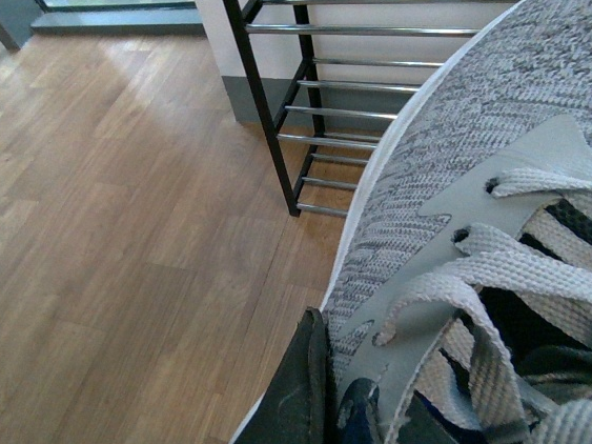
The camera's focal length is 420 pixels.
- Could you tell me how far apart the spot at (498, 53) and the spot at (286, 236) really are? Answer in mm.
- roughly 614 millimeters
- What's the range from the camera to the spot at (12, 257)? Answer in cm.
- 80.9 centimeters.
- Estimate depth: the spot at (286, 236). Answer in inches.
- Close to 28.2 inches.
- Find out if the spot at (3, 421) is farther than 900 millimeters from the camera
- nope
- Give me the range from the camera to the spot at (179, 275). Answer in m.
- The camera is 0.708 meters from the spot at (179, 275).
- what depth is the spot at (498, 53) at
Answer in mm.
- Looks like 111 millimeters.
